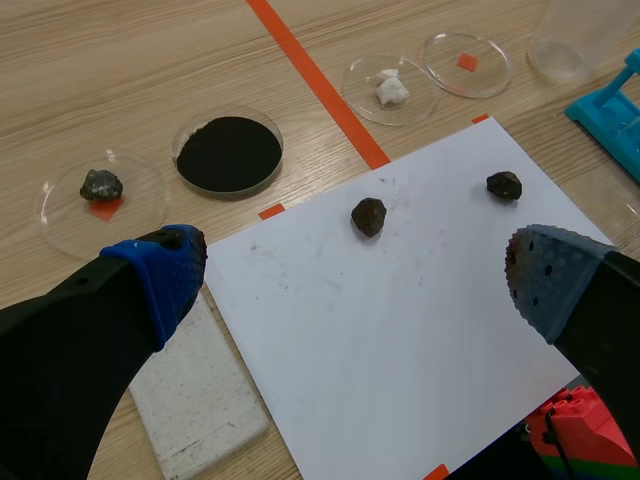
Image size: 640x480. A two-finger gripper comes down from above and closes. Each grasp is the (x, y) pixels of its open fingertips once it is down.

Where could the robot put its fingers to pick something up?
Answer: [[337, 208], [396, 230]]

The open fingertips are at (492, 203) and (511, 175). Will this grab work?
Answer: Yes

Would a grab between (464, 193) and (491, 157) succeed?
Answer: No

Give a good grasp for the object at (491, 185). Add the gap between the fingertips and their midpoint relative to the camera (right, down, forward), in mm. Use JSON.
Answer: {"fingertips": [[490, 209], [513, 170]], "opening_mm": 51, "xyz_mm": [147, -48, 321]}

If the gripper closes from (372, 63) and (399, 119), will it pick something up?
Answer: Yes

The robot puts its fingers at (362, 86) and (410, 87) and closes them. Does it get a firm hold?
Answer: Yes

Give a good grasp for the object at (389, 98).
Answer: [[362, 92], [412, 88]]

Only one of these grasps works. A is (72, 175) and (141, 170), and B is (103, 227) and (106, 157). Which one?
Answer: B

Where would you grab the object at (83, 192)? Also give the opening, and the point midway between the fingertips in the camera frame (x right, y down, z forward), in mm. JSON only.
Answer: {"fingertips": [[101, 214], [109, 168]], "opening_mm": 41, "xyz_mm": [-165, -43, 295]}

